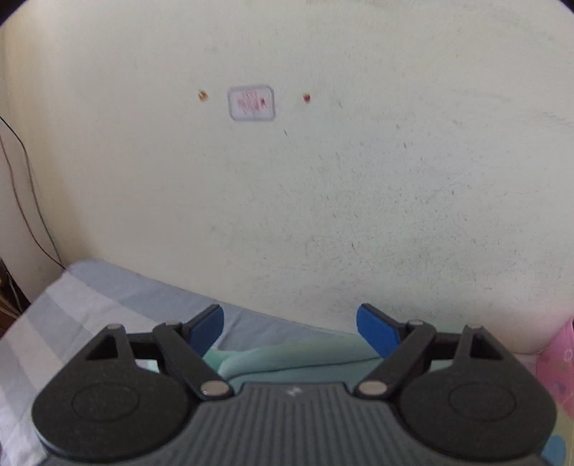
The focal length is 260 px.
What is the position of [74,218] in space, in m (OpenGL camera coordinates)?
(-0.330, 0.041, -0.299)

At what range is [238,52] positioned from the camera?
0.407 ft

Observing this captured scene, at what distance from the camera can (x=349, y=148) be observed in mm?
142

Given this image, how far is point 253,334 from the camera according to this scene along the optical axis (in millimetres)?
258

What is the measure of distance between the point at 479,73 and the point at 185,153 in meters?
0.198

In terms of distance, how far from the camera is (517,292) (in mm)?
154

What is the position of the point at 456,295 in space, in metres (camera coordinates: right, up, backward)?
(0.125, -0.038, -0.176)

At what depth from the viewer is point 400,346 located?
75mm

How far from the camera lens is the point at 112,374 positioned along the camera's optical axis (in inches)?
2.04

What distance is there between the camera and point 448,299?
7.12 inches

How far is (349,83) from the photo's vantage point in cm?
12.0

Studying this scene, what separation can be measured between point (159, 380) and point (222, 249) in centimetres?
17.5

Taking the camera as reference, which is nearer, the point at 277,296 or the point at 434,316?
the point at 434,316

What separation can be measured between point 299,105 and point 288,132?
0.018 m

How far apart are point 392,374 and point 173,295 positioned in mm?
292

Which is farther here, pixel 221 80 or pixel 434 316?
pixel 434 316

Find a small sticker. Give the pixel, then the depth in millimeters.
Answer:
(251,103), 143 millimeters

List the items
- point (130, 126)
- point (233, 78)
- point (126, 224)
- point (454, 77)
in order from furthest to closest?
point (126, 224), point (130, 126), point (233, 78), point (454, 77)
